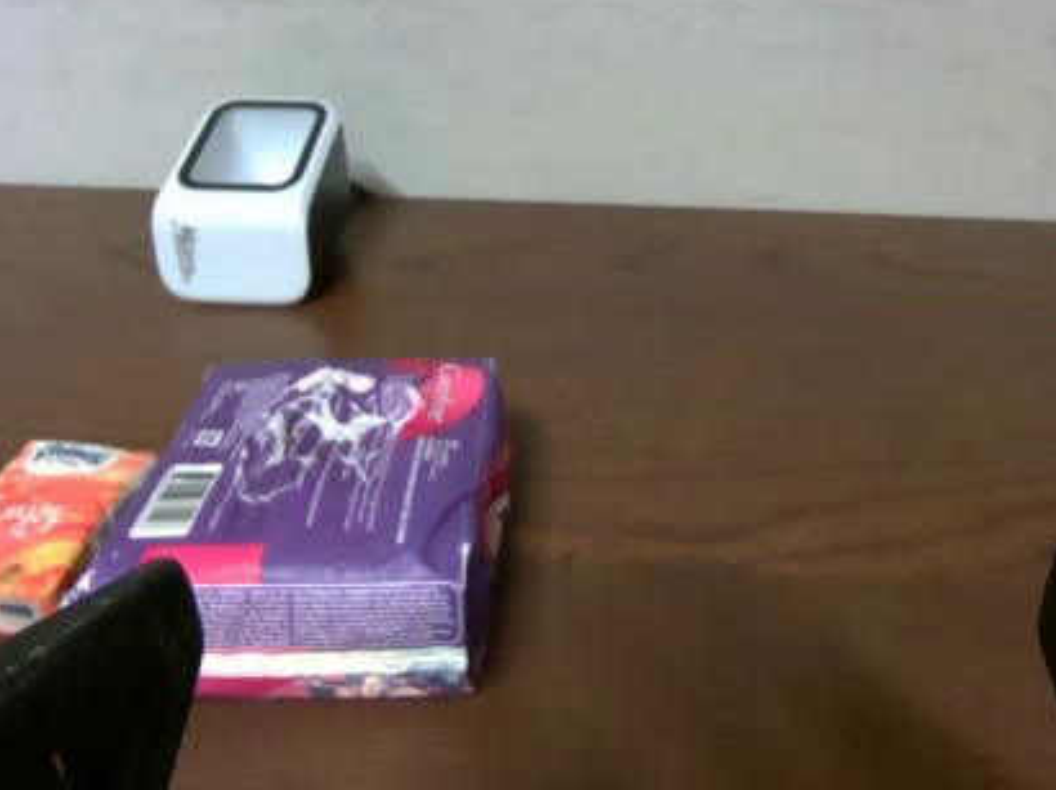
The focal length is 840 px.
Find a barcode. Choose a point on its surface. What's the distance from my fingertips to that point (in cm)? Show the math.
Where the fingertips would meet: pixel (603, 630), depth ~ 9.5 cm
Barcode: pixel (168, 515), depth ~ 25.8 cm
Forward = object depth - fingertip depth = 25.8 - 9.5 = 16.3 cm
Right of the fingertips ~ -13.6 cm
Down from the fingertips ~ 2.5 cm
Straight-line distance = sqrt(forward**2 + right**2 + down**2) = sqrt(16.3**2 + (-13.6)**2 + 2.5**2) = 21.4 cm
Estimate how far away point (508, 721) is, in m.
0.262
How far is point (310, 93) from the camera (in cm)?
57.4
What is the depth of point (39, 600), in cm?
26.5
